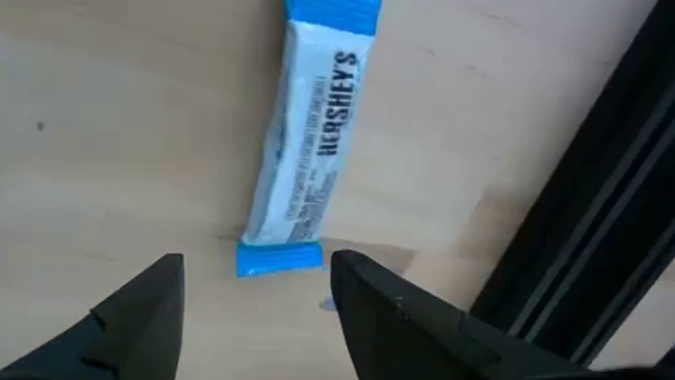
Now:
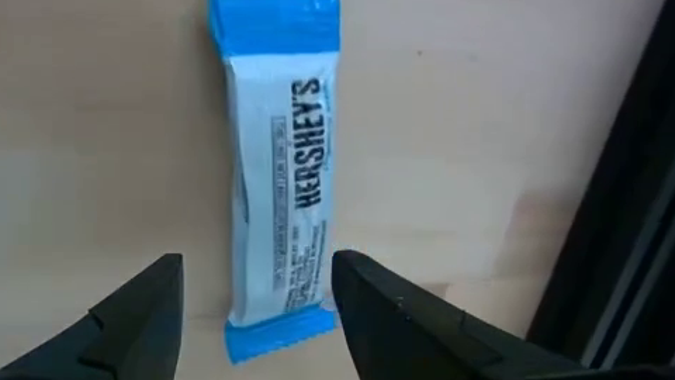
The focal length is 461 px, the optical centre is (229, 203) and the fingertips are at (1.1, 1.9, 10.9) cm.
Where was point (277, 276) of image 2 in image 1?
[290, 207]
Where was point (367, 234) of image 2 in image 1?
[365, 195]
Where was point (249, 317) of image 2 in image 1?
[260, 238]
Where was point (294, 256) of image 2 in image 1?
[307, 194]
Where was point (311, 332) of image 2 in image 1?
[304, 265]
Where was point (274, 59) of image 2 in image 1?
[327, 30]
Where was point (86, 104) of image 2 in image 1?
[167, 36]
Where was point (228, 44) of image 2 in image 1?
[295, 11]
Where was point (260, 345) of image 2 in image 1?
[262, 266]
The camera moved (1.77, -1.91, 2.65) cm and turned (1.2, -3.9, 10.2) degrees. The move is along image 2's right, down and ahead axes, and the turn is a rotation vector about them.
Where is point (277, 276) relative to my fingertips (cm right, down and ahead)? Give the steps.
Match in image 1: (290, 207)
Lens distortion: small
Without the rotation = (290, 207) rotated by (-1.2, 3.9, -10.2) degrees = (323, 203)
Shift in y = 203 - 276 = -73 px
Pixels from centre = 203 - 203 = 0 px
Depth = (focal length × move down - pixels from centre × move ahead) / shift = (461 × (-1.91) - 0 × 2.65) / (-73) = (-880.51 - 0) / (-73) = -880.51 / (-73) = 12.1 cm
Right of the camera = (x - centre x) × depth / focal length = (277 - 229) × 12.1 / 461 = 1.3 cm
Down from the camera = (y - centre y) × depth / focal length = (276 - 203) × 12.1 / 461 = 1.9 cm
Offset = (right, down, depth) - fingertips = (1.3, 1.9, 12.1) - (1.1, 1.9, 10.9) = (0.2, 0.0, 1.2) cm
Would closing now pinch that exact spot? maybe
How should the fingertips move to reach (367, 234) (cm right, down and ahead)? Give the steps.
Match in image 1: (365, 195)
Lens distortion: small
Without the rotation = (365, 195) rotated by (-1.2, 3.9, -10.2) degrees = (397, 177)
Shift in y = 177 - 234 = -57 px
Pixels from centre = 177 - 203 = -26 px
Depth = (focal length × move down - pixels from centre × move ahead) / shift = (461 × (-1.91) - (-26) × 2.65) / (-57) = (-880.51 - (-68.9)) / (-57) = -811.61 / (-57) = 14.2 cm
Right of the camera = (x - centre x) × depth / focal length = (367 - 229) × 14.2 / 461 = 4.3 cm
Down from the camera = (y - centre y) × depth / focal length = (234 - 203) × 14.2 / 461 = 1.0 cm
Offset = (right, down, depth) - fingertips = (4.3, 1.0, 14.2) - (1.1, 1.9, 10.9) = (3.2, -0.9, 3.3) cm
Would closing now pinch that exact spot? no
